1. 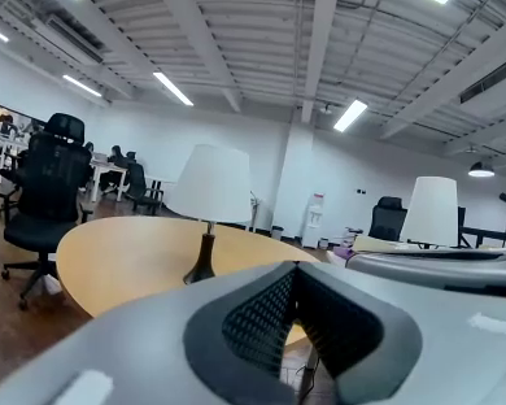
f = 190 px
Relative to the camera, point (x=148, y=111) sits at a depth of 15.5 ft.
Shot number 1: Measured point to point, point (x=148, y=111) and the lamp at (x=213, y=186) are 18.3 ft apart.
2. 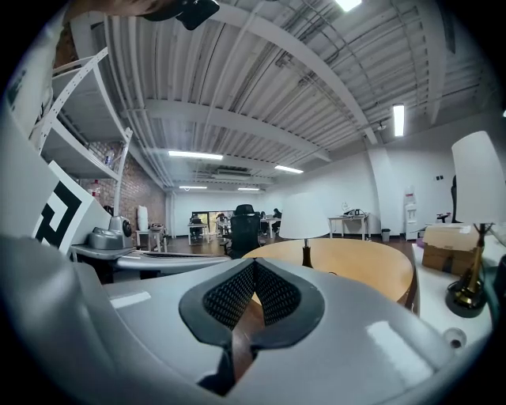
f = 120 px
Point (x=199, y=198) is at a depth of 17.4 ft.
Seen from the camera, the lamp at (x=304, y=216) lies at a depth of 1.4 ft.
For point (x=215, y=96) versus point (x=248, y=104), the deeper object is point (x=248, y=104).
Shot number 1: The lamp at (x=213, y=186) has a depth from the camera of 1.4 ft.
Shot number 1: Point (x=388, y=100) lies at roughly 8.6 ft from the camera.
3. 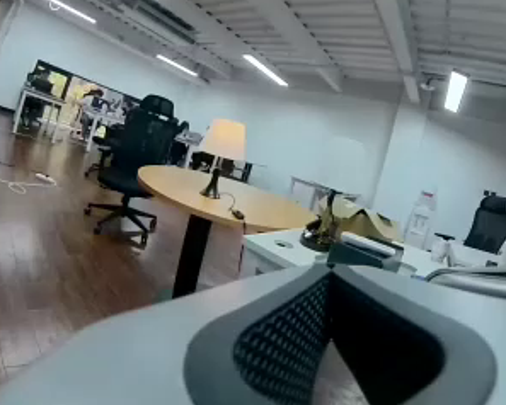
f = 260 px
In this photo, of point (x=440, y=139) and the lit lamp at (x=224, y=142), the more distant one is point (x=440, y=139).
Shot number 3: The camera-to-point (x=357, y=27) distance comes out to 8.9 ft.
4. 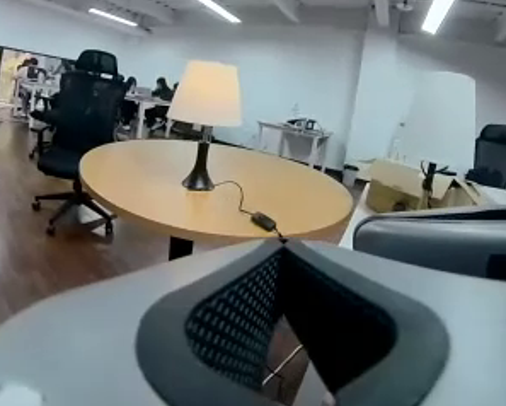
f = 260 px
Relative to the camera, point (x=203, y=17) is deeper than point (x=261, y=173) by 11.6 ft.
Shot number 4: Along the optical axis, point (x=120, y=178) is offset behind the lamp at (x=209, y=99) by 0.3 ft.
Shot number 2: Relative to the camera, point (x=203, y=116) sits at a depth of 5.8 ft.
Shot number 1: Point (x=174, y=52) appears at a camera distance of 9.4 ft.
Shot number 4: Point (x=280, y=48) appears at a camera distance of 13.5 ft.
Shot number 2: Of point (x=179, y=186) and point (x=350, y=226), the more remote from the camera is point (x=179, y=186).
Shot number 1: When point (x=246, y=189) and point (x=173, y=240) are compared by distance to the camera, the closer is point (x=246, y=189).
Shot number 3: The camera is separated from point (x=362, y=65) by 12.4 ft.
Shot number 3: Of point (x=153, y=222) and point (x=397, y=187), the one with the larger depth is point (x=397, y=187).
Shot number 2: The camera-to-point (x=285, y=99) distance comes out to 5.9 ft.
